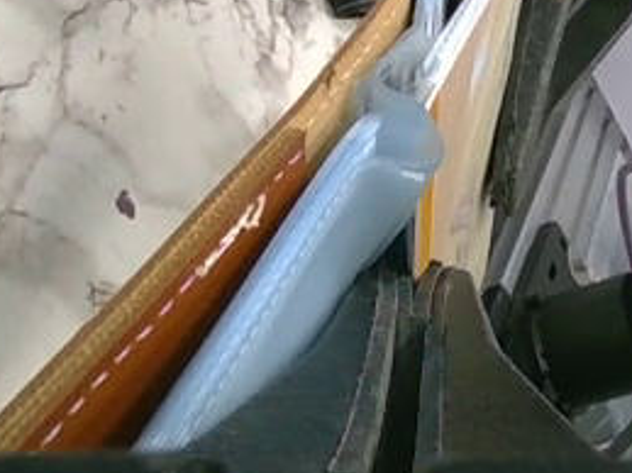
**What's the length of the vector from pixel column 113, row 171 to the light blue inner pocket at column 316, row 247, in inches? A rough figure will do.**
approximately 9 in

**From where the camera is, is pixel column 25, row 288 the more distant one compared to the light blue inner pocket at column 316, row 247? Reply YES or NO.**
YES

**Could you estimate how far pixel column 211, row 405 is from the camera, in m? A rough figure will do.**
approximately 0.09 m

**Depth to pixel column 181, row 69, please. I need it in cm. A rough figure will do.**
approximately 36 cm

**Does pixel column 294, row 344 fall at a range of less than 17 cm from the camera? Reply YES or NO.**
YES

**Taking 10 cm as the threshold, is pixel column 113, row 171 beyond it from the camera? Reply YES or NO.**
YES

